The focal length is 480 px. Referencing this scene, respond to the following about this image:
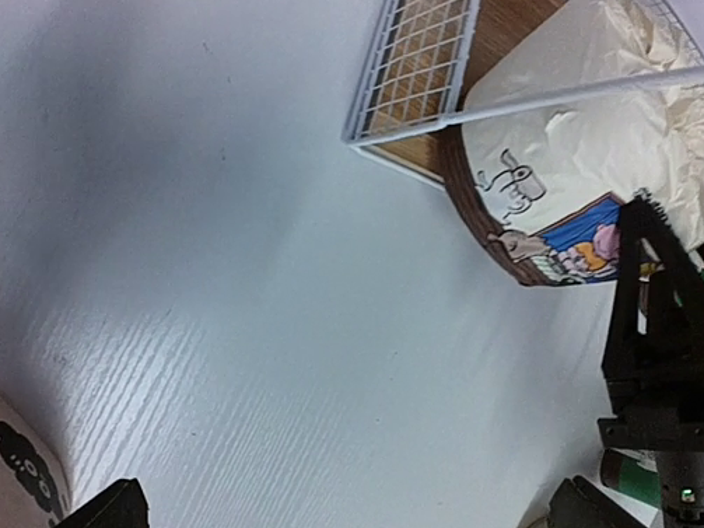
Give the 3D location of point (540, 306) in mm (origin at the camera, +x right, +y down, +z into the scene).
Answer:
(141, 31, 338)

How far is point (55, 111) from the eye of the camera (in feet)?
0.581

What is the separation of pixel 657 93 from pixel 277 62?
17.9 centimetres

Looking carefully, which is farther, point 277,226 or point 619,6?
point 277,226

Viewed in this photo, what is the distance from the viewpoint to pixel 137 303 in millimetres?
205

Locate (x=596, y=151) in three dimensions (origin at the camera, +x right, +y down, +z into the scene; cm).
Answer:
(10.0, -4.6, 17.3)

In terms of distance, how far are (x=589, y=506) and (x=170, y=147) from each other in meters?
0.208

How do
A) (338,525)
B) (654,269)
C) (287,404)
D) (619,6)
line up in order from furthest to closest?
1. (338,525)
2. (287,404)
3. (654,269)
4. (619,6)

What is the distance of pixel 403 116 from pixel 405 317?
0.114 meters

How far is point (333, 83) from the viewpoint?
0.240 metres

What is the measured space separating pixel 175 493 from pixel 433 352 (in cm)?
17.3

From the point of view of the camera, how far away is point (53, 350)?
0.613 ft

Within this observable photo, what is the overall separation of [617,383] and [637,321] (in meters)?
0.029

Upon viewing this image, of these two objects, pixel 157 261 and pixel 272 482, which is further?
pixel 272 482

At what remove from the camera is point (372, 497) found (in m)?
0.282

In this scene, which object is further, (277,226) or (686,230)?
(277,226)

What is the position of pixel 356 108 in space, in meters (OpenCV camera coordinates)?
(0.002, -0.082, 0.244)

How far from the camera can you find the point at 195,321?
21.9 cm

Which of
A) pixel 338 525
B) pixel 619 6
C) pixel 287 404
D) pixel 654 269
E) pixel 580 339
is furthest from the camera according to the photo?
pixel 580 339

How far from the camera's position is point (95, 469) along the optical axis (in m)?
0.199

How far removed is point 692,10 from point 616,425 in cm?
56.6

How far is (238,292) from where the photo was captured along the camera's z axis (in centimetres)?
22.8

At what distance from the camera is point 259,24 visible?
21.7 centimetres
